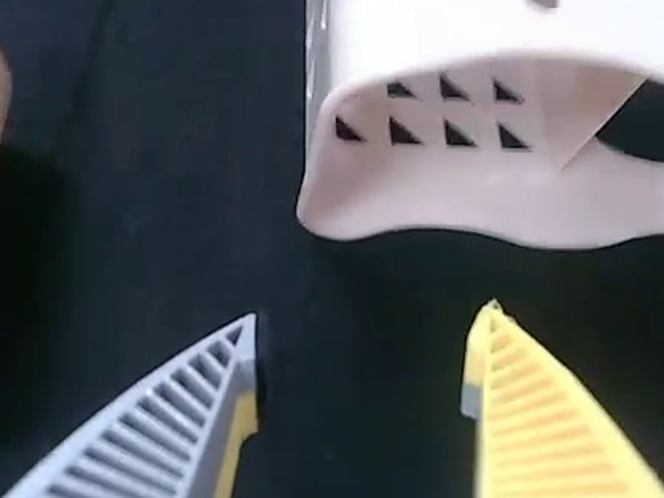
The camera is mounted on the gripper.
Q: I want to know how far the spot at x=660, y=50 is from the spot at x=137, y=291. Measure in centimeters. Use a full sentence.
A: The spot at x=137, y=291 lies at a distance from the spot at x=660, y=50 of about 12.1 cm.
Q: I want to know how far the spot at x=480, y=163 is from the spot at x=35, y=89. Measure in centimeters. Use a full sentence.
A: The spot at x=35, y=89 lies at a distance from the spot at x=480, y=163 of about 12.0 cm.
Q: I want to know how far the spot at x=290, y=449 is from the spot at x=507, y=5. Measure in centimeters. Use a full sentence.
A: The spot at x=507, y=5 lies at a distance from the spot at x=290, y=449 of about 10.3 cm.
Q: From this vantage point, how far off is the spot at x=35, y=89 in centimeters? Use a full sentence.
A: From the look of it, the spot at x=35, y=89 is 18.7 cm from the camera.
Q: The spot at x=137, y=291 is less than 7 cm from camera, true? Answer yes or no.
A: No
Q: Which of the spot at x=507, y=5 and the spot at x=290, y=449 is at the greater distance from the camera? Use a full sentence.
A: Seen from the camera, of the spot at x=507, y=5 and the spot at x=290, y=449 the further one is the spot at x=290, y=449.
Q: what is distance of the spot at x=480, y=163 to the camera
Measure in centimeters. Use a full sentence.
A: The depth at the spot at x=480, y=163 is 19.7 cm.
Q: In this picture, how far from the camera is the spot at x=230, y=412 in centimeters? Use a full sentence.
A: The camera sees the spot at x=230, y=412 at a depth of 10.9 cm.
